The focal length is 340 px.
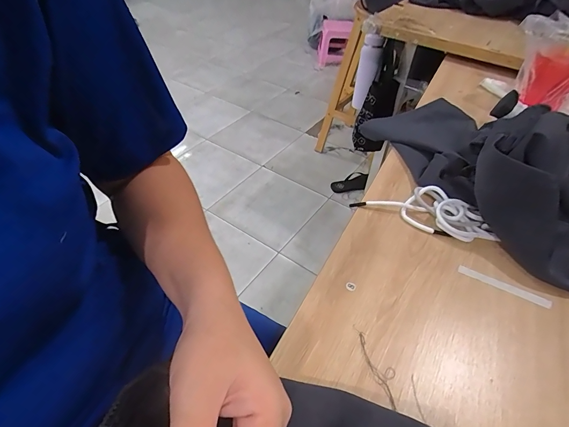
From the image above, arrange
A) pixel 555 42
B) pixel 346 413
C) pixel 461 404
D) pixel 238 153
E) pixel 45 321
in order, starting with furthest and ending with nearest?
pixel 238 153, pixel 555 42, pixel 461 404, pixel 346 413, pixel 45 321

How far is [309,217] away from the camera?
5.089ft

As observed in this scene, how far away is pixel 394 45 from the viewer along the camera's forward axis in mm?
1112

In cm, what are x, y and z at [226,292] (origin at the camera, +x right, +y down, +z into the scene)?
(-3.9, 5.4, 22.8)

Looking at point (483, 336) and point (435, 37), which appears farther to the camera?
point (435, 37)

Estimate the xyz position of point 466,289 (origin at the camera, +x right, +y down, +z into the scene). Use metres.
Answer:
(0.211, 0.088, 0.390)

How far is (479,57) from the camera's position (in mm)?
820

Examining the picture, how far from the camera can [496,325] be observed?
1.167 feet

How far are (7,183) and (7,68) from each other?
0.197ft

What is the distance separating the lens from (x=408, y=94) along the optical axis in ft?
4.043

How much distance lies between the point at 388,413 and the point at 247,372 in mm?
163

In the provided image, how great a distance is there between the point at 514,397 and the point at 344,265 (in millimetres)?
200

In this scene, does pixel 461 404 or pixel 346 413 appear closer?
pixel 346 413

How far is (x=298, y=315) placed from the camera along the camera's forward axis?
0.364m

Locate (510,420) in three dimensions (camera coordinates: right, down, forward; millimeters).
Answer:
(199, 182, 297)

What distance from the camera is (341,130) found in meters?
2.050

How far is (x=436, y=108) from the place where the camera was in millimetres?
651

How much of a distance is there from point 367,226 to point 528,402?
241 mm

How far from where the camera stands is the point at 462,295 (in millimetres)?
384

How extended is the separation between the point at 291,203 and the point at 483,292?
1243mm

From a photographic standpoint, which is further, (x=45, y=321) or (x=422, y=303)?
(x=422, y=303)

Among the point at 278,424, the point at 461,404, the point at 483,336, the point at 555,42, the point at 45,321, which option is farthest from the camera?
the point at 555,42

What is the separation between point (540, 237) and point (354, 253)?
217mm
